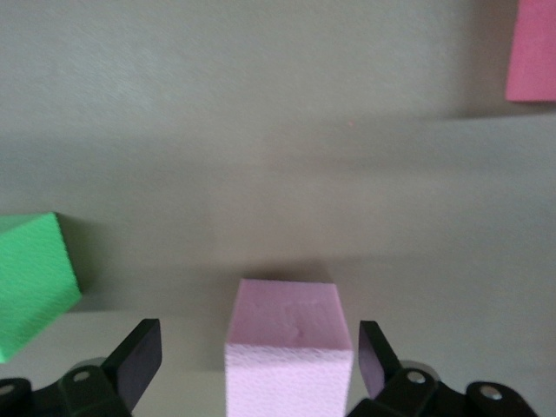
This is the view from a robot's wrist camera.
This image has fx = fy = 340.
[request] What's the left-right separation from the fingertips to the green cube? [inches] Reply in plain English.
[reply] That's 5.0 inches to the left.
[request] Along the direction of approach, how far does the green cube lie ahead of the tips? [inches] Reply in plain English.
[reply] Looks like 0.9 inches.
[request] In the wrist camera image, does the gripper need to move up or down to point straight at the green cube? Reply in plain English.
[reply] Go up to aim at the green cube.
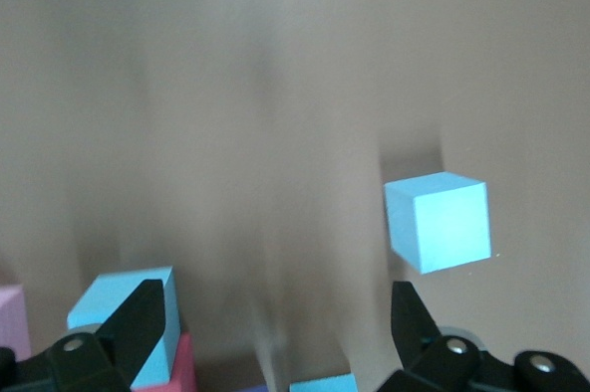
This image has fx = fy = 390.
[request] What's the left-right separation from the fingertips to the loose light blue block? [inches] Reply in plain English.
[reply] That's 4.5 inches to the right.
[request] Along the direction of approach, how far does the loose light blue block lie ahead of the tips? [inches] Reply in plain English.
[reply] Looks like 5.0 inches.
